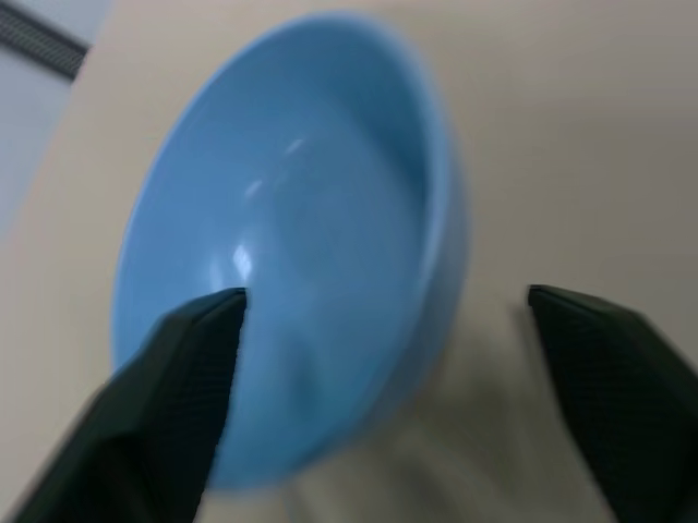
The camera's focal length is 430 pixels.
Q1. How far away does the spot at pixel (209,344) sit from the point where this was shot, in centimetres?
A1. 7.7

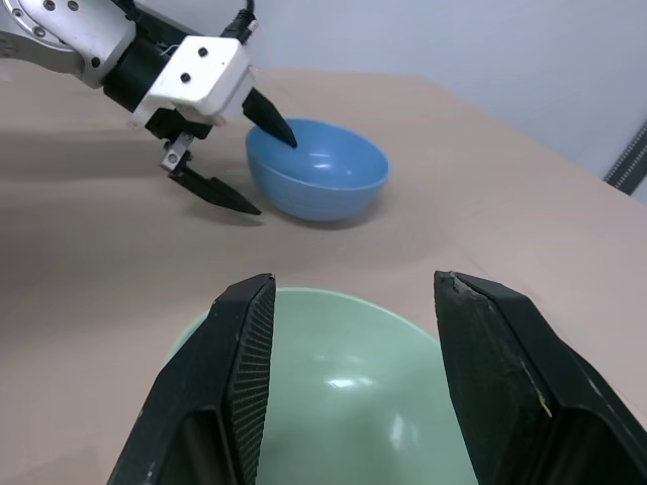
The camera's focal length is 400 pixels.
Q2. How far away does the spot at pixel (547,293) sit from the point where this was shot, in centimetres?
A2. 35.4

